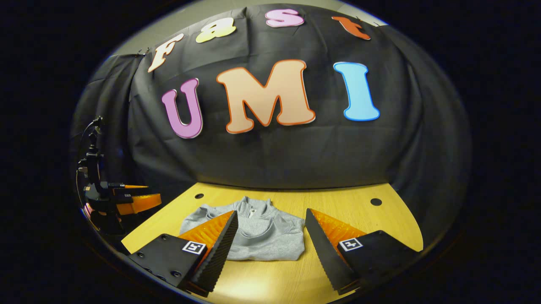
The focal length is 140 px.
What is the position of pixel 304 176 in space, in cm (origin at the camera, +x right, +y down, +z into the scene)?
(14.3, 9.8, 55.5)

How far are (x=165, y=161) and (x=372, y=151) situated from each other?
3.649ft

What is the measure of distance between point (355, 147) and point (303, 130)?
0.746ft

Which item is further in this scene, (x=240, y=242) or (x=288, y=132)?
(x=288, y=132)

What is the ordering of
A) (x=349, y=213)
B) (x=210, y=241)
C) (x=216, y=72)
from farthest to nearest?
(x=216, y=72), (x=349, y=213), (x=210, y=241)

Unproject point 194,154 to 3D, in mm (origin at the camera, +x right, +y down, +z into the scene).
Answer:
(-402, -6, 633)

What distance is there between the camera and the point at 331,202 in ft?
1.541

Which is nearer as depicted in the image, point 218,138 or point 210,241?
point 210,241

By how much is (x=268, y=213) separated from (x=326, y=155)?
1.097 ft

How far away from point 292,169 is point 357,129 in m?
0.331

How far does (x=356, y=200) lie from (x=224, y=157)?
616 millimetres

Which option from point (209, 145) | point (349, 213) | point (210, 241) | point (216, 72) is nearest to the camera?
point (210, 241)

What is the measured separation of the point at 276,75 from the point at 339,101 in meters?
0.263

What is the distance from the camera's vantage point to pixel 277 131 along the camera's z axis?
51.6 cm

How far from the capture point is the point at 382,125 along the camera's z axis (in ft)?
1.365

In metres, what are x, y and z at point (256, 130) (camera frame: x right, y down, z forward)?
(-0.056, -0.115, 0.528)

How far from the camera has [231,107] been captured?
49.9 centimetres

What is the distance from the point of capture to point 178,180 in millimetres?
700

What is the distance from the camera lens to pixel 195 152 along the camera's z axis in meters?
0.625

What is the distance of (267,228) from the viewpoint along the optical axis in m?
0.372

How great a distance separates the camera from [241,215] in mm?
463

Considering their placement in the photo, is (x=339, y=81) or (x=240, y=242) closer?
(x=240, y=242)

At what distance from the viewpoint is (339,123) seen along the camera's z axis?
46.0cm
